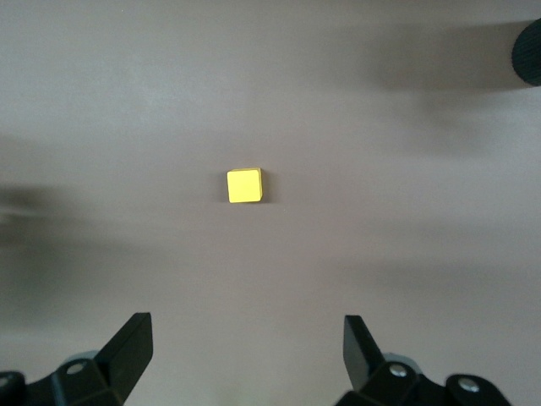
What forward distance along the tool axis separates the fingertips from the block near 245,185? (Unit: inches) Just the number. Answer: 14.2
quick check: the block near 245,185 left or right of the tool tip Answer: left
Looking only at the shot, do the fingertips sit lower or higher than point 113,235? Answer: lower
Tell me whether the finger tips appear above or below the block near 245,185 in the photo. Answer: below
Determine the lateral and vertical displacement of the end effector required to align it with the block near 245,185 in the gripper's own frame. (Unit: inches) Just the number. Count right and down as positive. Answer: (-1.1, -1.9)
